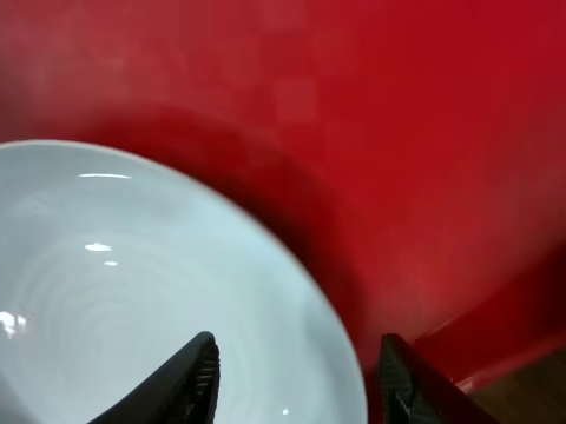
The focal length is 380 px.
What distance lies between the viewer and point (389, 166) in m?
0.107

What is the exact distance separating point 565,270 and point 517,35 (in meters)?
0.065

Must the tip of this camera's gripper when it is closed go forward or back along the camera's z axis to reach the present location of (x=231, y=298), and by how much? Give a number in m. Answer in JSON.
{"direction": "forward", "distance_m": 0.033}

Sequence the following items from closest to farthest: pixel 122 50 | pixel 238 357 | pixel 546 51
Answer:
pixel 546 51
pixel 122 50
pixel 238 357

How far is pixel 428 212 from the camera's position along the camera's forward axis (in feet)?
0.361

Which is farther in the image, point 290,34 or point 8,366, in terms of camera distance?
point 8,366

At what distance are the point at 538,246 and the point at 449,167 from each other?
0.035m

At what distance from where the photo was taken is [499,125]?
9.4 centimetres

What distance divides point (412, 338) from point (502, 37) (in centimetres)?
9.7

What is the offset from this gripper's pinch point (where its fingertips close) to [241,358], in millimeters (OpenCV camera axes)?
(-18, 17, 41)

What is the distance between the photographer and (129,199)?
0.120 m

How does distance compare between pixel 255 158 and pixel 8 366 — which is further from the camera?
pixel 8 366

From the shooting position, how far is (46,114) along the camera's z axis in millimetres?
132

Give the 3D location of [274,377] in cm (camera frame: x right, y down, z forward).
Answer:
(-0.3, 5.8, 13.4)

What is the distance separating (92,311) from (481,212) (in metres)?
0.136

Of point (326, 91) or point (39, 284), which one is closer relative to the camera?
point (326, 91)

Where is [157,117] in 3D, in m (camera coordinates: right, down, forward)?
(-0.039, -0.030, 0.121)

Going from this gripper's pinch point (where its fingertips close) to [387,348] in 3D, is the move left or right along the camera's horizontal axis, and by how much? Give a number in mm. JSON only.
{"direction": "right", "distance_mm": 20}

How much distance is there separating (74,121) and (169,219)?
49 millimetres

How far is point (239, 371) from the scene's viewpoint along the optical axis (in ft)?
0.450

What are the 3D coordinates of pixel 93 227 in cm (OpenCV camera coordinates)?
(-6.2, 0.5, 12.9)

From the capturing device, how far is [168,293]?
0.437ft

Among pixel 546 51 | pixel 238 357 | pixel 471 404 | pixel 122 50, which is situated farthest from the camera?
pixel 238 357

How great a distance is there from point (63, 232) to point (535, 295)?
151 millimetres

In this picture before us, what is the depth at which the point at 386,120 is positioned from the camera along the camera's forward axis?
0.334ft

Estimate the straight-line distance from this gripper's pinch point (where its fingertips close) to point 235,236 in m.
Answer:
0.039

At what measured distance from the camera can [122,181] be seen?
11.7cm
